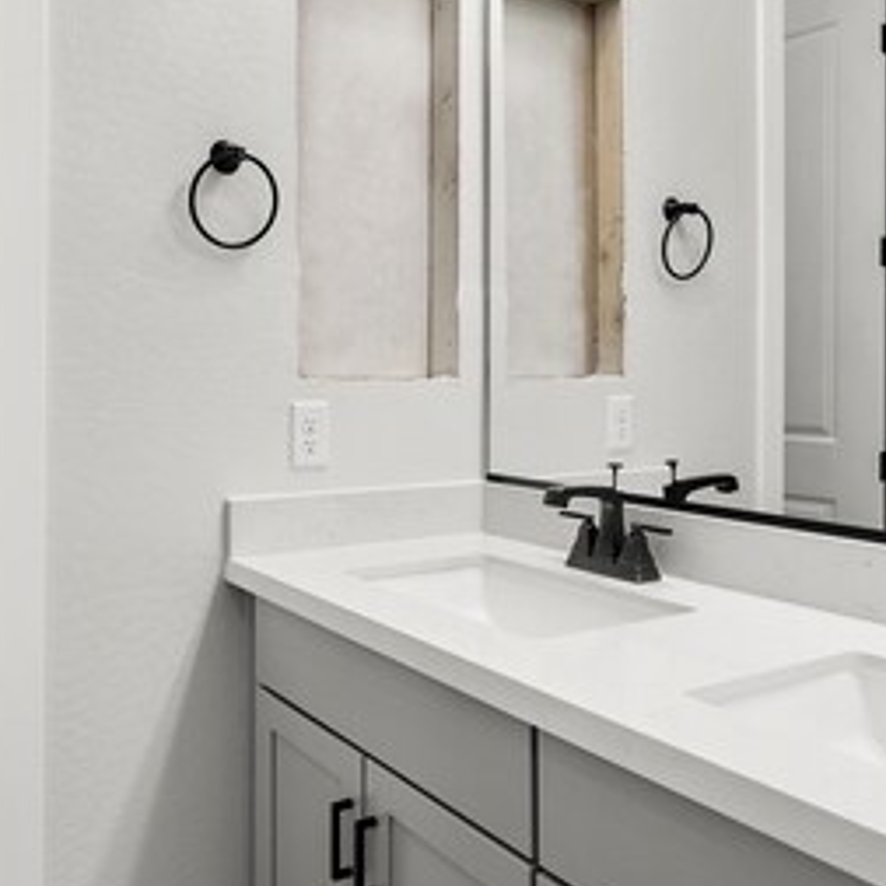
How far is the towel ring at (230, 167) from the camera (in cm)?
151.6
